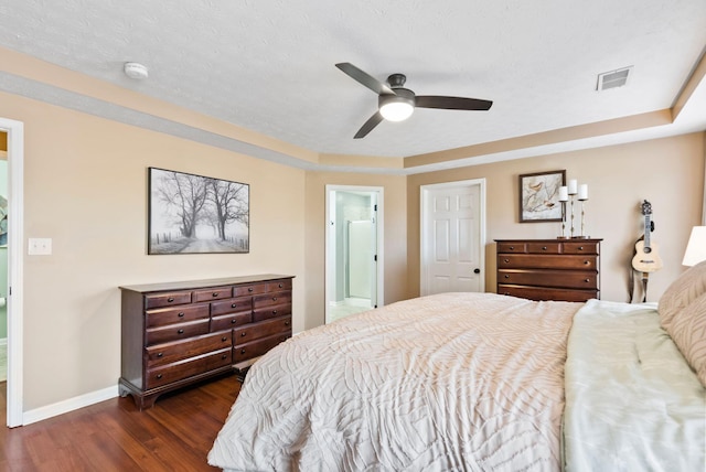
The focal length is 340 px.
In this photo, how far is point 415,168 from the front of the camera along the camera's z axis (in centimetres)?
462

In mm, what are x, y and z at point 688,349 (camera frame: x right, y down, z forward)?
(1076, 362, 1102)

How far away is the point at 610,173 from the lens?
3.59 metres

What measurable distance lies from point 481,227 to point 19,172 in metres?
4.41

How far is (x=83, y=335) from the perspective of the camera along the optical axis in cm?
263

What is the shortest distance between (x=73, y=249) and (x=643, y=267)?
16.2 feet

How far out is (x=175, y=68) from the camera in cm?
232

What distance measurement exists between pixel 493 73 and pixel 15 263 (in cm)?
350

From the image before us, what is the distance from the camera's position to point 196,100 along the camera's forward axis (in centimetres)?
281

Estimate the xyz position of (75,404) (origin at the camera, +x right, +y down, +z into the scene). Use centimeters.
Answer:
(-206, 125, 256)

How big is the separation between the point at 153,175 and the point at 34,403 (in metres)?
1.86

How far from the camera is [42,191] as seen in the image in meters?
2.43

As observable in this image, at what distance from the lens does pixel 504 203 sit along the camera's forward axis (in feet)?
13.9

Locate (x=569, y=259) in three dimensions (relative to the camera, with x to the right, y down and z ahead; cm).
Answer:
(211, 23, 336)

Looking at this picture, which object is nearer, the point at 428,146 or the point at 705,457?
the point at 705,457

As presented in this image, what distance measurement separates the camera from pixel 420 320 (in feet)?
6.27

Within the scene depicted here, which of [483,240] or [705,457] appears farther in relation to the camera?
[483,240]

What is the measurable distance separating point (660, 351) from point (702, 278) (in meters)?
0.49

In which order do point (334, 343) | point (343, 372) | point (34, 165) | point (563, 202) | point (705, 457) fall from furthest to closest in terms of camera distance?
point (563, 202) > point (34, 165) > point (334, 343) > point (343, 372) > point (705, 457)

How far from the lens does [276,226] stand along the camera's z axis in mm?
4281

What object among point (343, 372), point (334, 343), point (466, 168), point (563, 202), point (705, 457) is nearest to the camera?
point (705, 457)

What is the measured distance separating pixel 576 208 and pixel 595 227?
0.27m

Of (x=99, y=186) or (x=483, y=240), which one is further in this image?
(x=483, y=240)
